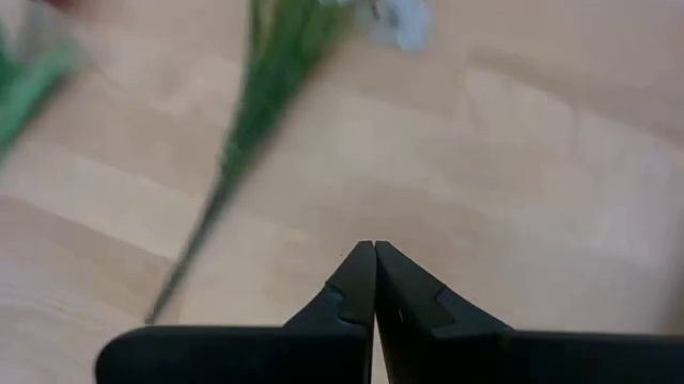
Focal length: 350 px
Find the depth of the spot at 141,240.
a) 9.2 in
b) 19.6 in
a
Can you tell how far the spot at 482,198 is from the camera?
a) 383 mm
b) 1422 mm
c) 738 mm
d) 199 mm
d
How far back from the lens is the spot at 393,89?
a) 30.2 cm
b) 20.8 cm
b
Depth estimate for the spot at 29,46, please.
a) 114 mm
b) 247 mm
b
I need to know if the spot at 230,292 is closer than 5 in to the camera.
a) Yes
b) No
b
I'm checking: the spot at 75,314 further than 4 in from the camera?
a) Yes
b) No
a
